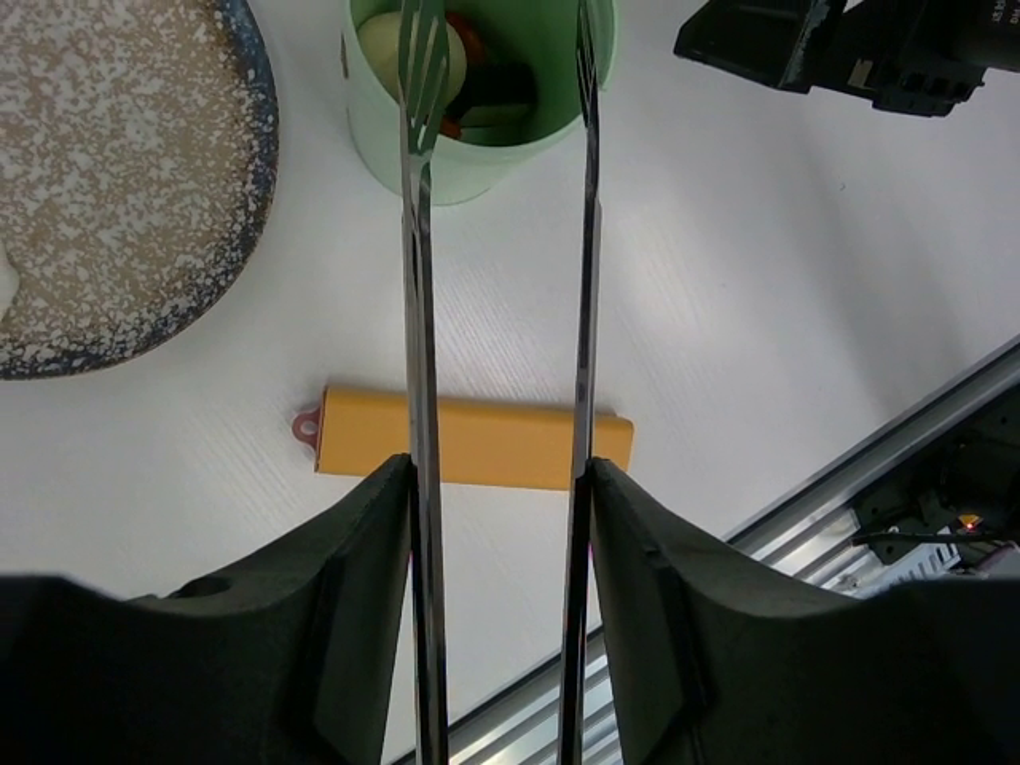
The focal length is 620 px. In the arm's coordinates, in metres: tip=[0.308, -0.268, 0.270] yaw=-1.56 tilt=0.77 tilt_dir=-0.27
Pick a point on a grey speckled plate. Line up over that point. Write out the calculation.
Grey speckled plate: pixel (139, 158)
Going straight down, the gripper lands at: (404, 365)
Gap right in the image ~ -0.143 m
Gap up in the image ~ 0.117 m
Image right, in the arm's axes = (cos(yaw), sin(yaw)) = (cos(-1.56), sin(-1.56)) = (0.011, -1.000)
Image up, in the arm's axes = (-sin(yaw), cos(yaw)) = (1.000, 0.011)
Move = gap right * image right + gap up * image up = -0.143 * (0.011, -1.000) + 0.117 * (1.000, 0.011) = (0.115, 0.144) m
New position = tip + move = (0.308, -0.268) + (0.115, 0.144) = (0.423, -0.124) m
Distance to move = sqrt(0.115**2 + 0.144**2) = 0.184 m
Already lined up (within 0.02 m)? 0.184 >= 0.02, so no
